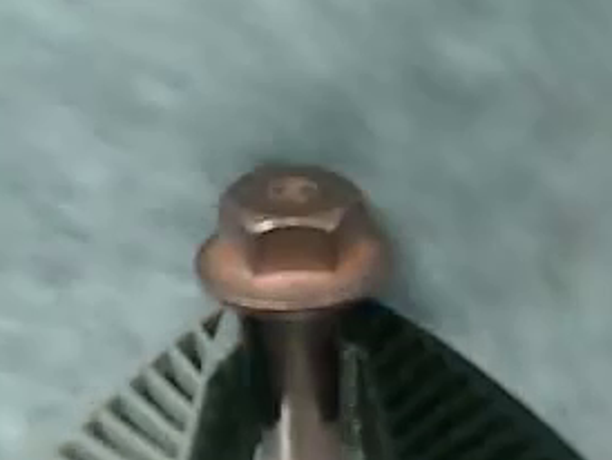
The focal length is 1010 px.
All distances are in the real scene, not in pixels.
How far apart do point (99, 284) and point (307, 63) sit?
3.7 cm

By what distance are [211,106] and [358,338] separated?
31 millimetres

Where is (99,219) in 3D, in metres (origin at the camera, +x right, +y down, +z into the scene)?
(-0.024, -0.001, 0.119)

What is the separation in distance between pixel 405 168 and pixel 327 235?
0.01 m

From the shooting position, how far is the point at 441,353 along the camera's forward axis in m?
0.11

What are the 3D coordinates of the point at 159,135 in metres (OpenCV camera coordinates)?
(-0.016, -0.011, 0.115)

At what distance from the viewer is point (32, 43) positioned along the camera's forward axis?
0.369 feet

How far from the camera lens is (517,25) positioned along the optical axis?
0.11 m

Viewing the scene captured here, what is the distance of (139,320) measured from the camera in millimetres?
123

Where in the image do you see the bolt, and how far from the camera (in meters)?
[295,443], 0.119 meters

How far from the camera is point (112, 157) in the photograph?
116mm

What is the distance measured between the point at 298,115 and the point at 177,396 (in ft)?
0.11

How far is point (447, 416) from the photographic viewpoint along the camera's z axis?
10.3 centimetres

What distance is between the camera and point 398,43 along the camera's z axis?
0.11m

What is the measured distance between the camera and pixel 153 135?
115 millimetres
